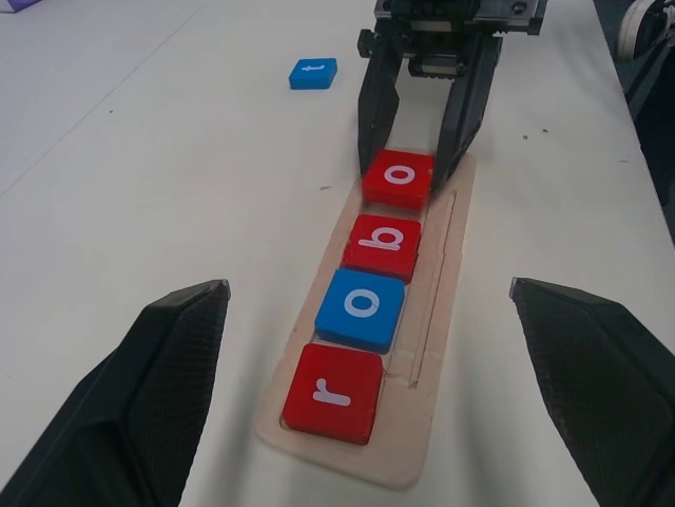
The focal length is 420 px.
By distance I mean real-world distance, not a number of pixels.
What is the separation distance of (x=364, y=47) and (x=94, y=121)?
0.225 meters

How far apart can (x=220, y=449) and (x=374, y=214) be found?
0.122 metres

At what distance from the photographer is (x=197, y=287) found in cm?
9.4

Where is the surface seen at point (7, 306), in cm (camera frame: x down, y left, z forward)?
(2.5, 16.4, 20.4)

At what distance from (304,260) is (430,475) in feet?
0.346

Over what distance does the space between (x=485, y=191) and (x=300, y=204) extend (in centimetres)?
9.6

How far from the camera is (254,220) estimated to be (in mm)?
221

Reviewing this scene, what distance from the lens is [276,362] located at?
16.5 cm

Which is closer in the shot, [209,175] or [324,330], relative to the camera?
[324,330]

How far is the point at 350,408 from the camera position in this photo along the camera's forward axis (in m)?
0.139

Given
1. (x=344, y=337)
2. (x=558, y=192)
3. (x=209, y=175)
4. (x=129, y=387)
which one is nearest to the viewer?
(x=129, y=387)

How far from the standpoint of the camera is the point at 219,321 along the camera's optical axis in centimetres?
9.9

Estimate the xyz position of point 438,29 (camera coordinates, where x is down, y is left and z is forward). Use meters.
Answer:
(-0.109, -0.049, 0.198)

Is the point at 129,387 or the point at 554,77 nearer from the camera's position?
the point at 129,387

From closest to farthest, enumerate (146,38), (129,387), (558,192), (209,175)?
(129,387), (558,192), (209,175), (146,38)

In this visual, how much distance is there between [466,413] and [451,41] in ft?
0.563

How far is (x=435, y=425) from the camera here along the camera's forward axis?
0.142 m

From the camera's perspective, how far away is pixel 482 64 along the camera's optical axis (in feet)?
0.630

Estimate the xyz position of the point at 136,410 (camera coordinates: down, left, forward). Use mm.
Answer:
(23, 30, 61)

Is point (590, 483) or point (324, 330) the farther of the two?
point (324, 330)

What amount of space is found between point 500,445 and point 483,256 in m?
0.080

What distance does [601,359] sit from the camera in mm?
71

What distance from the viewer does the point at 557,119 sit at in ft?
0.789
